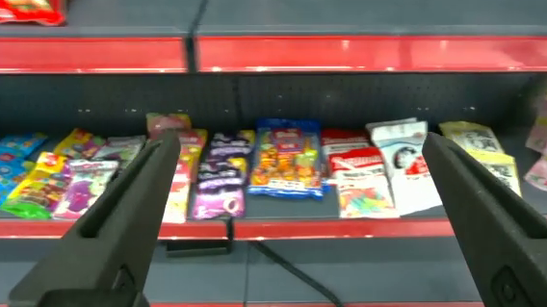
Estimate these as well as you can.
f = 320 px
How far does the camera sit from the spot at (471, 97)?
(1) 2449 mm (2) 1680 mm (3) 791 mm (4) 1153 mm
3

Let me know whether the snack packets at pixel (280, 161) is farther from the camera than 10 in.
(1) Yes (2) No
1

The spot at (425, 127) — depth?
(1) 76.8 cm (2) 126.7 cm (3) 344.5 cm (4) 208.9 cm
1

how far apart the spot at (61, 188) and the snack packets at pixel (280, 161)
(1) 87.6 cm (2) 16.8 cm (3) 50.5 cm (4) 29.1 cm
3

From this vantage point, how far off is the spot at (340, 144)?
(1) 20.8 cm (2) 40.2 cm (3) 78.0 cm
3

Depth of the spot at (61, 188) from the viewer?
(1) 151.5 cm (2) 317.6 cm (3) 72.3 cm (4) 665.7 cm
3

